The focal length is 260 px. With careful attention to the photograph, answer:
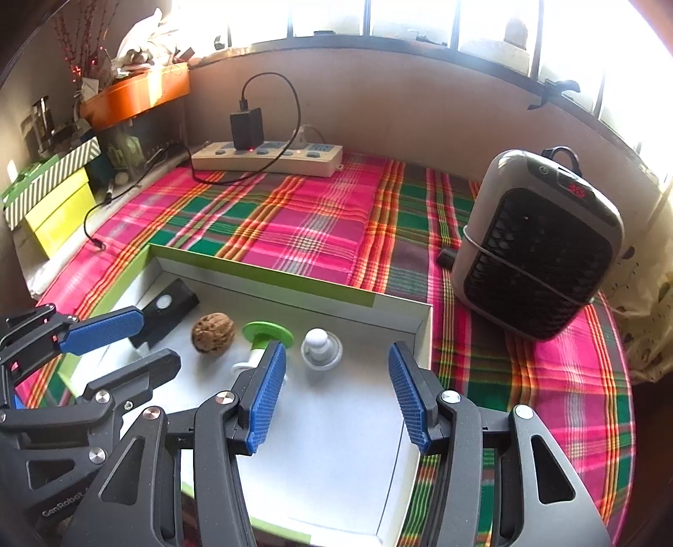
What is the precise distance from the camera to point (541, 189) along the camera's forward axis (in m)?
0.107

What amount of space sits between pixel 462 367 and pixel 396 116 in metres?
0.375

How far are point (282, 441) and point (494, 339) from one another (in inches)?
6.69

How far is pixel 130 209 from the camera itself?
0.966 ft

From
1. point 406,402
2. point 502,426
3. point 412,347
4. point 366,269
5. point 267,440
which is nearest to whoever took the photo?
point 502,426

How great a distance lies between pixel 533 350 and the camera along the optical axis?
0.165m

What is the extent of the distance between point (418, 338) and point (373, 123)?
0.361 meters

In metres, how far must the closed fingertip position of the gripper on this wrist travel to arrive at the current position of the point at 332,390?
0.037

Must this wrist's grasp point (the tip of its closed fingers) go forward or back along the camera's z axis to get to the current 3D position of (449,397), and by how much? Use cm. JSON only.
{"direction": "back", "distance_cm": 5.5}

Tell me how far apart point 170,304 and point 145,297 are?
57 millimetres

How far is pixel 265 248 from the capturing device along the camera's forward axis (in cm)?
23.4

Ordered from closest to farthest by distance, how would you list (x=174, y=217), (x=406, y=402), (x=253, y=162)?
(x=406, y=402) < (x=174, y=217) < (x=253, y=162)

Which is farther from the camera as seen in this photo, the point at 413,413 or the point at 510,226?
the point at 510,226

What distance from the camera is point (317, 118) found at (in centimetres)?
38.6

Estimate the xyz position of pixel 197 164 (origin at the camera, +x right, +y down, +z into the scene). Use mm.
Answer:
(-234, -199, 364)

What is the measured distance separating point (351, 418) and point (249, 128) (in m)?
0.390

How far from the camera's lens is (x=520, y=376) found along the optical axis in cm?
15.0

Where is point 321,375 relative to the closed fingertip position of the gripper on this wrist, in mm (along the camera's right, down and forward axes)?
(-10, 23, 27)

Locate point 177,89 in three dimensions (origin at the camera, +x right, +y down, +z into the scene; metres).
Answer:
(-0.308, -0.374, 0.329)

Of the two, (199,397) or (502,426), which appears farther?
(199,397)

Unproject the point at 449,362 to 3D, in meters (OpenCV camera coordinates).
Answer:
(0.081, 0.057, 0.164)

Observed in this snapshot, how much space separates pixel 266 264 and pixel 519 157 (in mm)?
211

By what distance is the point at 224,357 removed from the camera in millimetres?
160

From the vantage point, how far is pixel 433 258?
23.4 cm

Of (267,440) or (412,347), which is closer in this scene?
(267,440)

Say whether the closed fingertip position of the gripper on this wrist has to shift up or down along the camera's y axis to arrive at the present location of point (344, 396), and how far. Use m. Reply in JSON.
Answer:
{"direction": "down", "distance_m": 0.033}

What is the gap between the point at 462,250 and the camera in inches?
6.86
